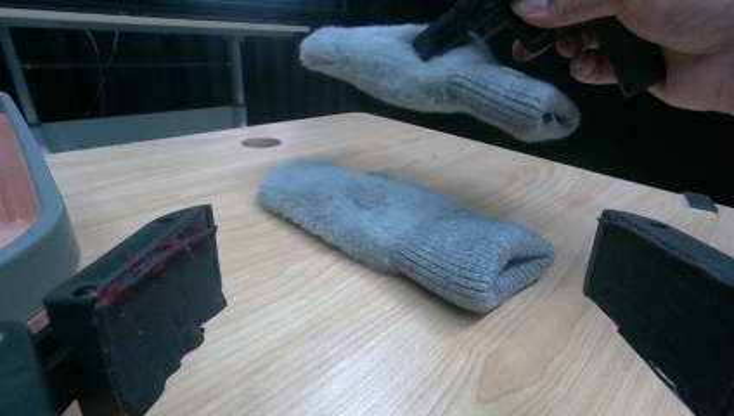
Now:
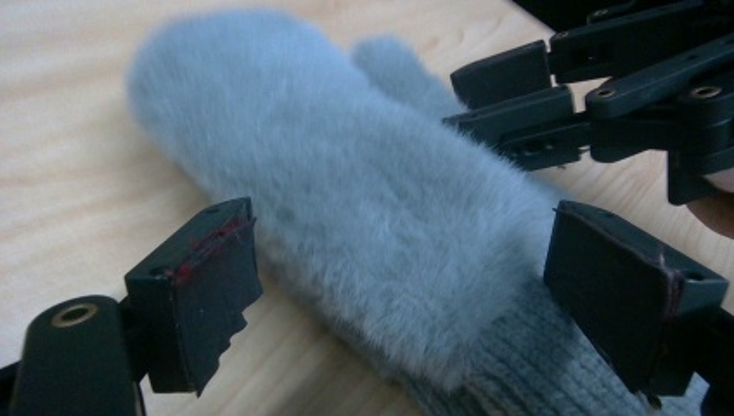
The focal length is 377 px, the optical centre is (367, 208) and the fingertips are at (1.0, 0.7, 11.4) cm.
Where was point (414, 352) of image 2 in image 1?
[387, 190]
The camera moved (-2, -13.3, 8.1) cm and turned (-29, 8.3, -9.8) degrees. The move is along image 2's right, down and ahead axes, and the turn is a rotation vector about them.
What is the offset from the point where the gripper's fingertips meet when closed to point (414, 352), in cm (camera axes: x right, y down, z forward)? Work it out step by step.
Same point in image 1: (387, 190)
Lens distortion: small
With the camera's turn undone = (387, 190) rotated by (29, -8.3, 9.8) degrees = (352, -25)
Parallax in y = -25 - 352 = -377 px
Pixels from centre = -25 - 208 = -233 px
Depth = (focal length * move down - pixels from centre * move ahead) / parallax = (377 * (-13.3) - (-233) * 8.1) / (-377) = (-5014.1 - (-1887.3)) / (-377) = -3126.8 / (-377) = 8.3 cm
Right of the camera = (x - centre x) * depth / focal length = (414 - 367) * 8.3 / 377 = 1.0 cm
Down from the camera = (y - centre y) * depth / focal length = (352 - 208) * 8.3 / 377 = 3.2 cm
From the fingertips = (right, down, depth) - fingertips = (1.0, 3.2, 8.3) - (1.0, 0.7, 11.4) = (0.0, 2.5, -3.1) cm
Between the fingers? maybe
